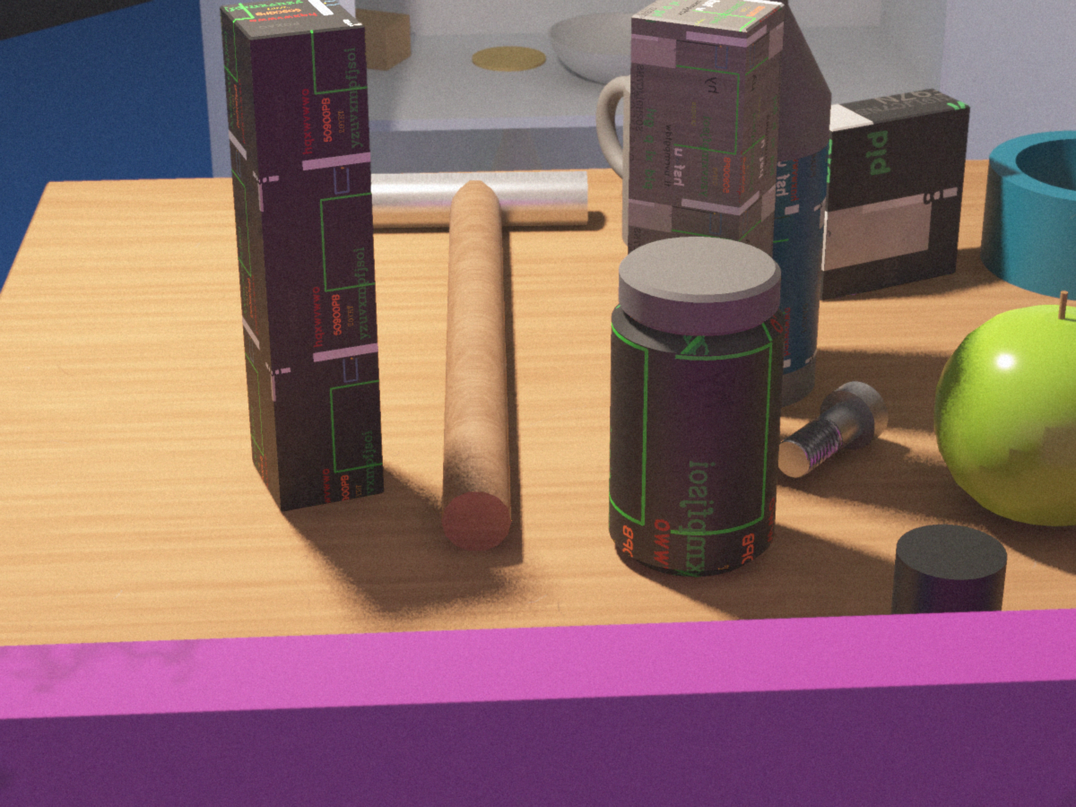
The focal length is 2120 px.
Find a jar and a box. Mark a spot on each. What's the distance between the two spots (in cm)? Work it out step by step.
Jar: at (695, 404), depth ≈ 71.4 cm
Box: at (305, 247), depth ≈ 75.2 cm
Gap across the image ≈ 14.7 cm
Depth gap = 75.2 - 71.4 = 3.8 cm
Straight-line distance = √(gap across the image² + depth gap²) = √(14.7² + 3.8²) = 15.2 cm
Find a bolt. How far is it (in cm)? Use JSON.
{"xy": [835, 429], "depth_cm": 81.5}
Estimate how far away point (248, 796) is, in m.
0.32
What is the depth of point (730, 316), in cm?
70.4
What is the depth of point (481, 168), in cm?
260.4
